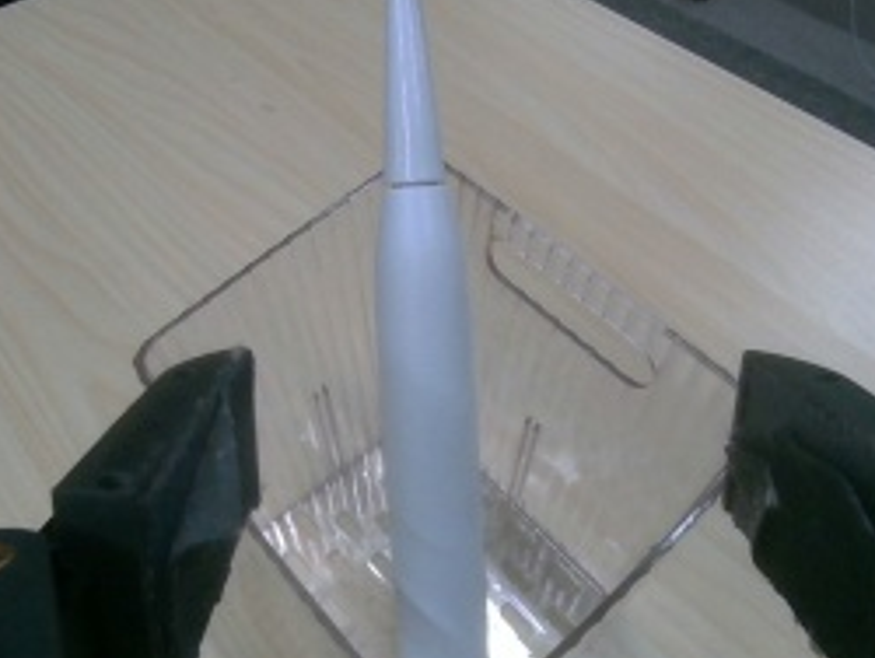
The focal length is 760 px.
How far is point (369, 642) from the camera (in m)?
0.237
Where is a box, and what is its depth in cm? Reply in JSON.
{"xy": [593, 302], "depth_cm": 17.5}
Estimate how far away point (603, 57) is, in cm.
41.9
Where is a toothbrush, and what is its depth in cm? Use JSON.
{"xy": [425, 435], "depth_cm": 18.4}
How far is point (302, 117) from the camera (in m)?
0.389
